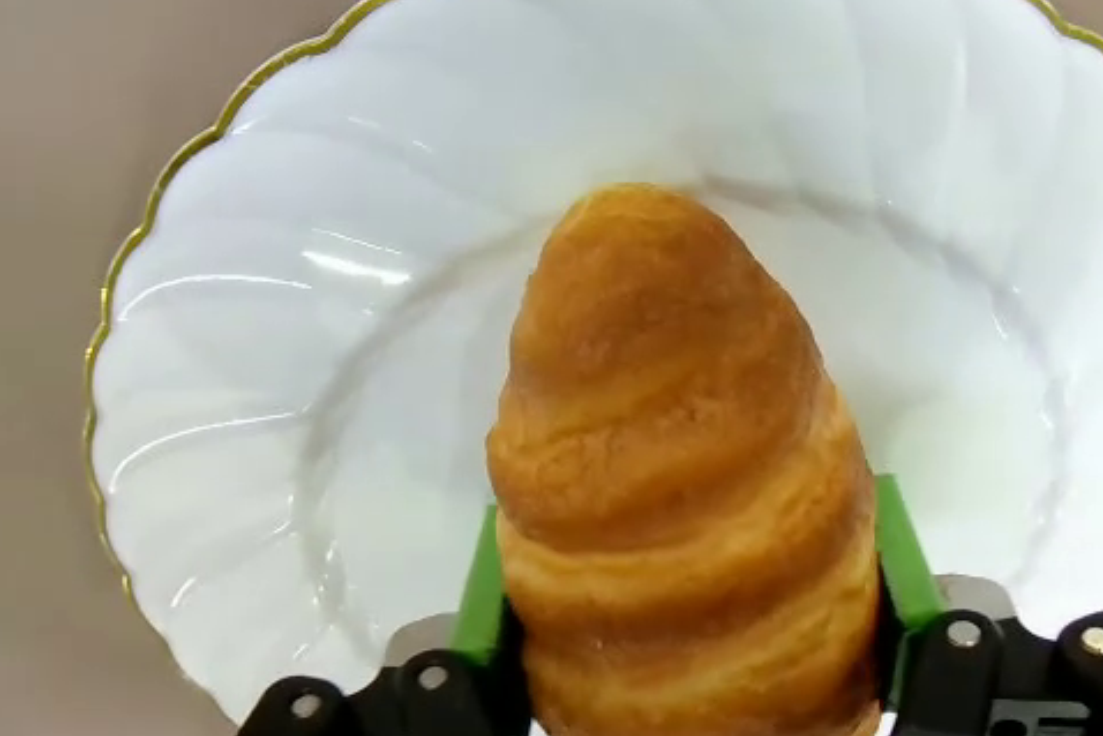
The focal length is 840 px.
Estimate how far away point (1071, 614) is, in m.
0.162
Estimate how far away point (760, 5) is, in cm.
9.7
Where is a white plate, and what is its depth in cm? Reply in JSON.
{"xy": [991, 224], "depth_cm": 11.6}
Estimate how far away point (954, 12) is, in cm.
9.8
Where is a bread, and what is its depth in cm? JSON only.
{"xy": [679, 464], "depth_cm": 10.3}
